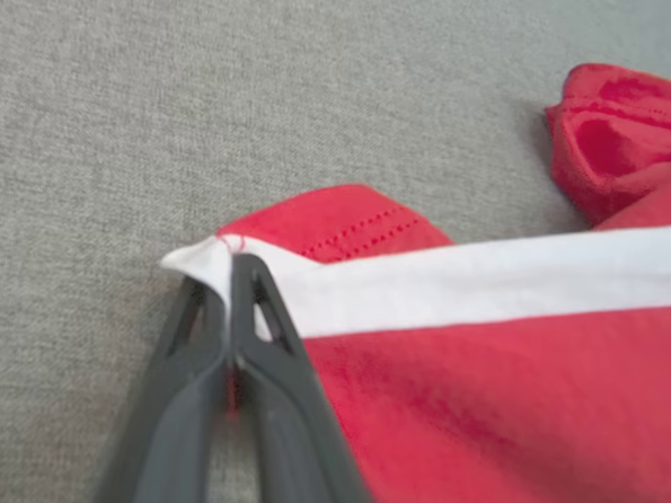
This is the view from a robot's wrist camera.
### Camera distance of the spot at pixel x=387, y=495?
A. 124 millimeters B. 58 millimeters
A

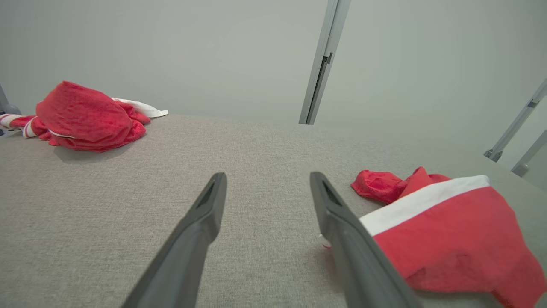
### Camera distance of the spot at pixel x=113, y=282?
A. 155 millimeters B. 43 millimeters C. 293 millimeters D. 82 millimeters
A

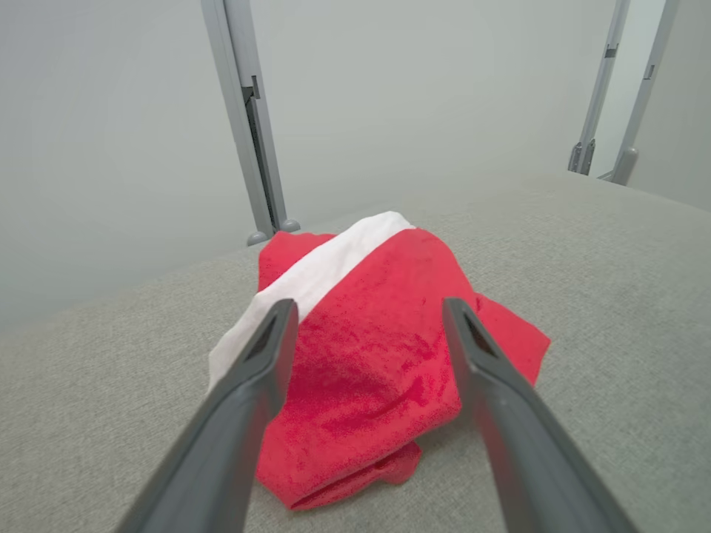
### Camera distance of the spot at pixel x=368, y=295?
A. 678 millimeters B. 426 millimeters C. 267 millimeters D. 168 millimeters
D

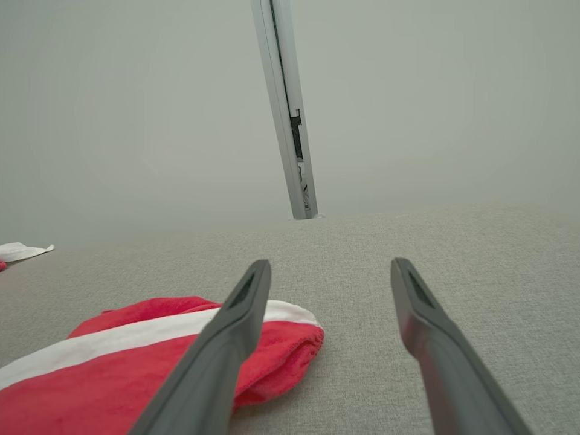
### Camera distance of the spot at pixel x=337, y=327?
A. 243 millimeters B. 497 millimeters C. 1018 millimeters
A

